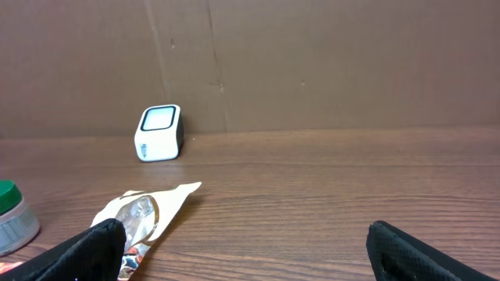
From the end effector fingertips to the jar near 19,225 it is forty centimetres.
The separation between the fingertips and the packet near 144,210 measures twenty-eight centimetres.
